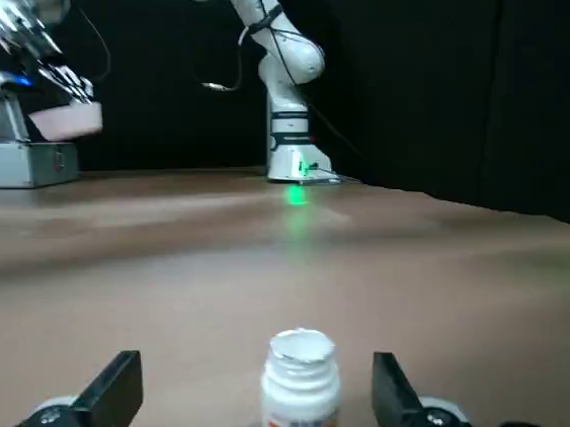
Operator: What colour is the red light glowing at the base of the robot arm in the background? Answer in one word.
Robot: Green
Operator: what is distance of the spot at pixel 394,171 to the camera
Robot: Maybe 42.1 inches.
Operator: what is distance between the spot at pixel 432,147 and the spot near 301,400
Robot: The distance is about 34.6 inches.
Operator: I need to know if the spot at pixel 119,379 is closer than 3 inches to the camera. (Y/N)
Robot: N.
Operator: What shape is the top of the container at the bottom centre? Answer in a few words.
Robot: Round, like a disc
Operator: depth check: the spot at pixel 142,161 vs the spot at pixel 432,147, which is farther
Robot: The spot at pixel 142,161 sits farther back.
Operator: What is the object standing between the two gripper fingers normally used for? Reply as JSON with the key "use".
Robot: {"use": "holding pills or other small contents"}
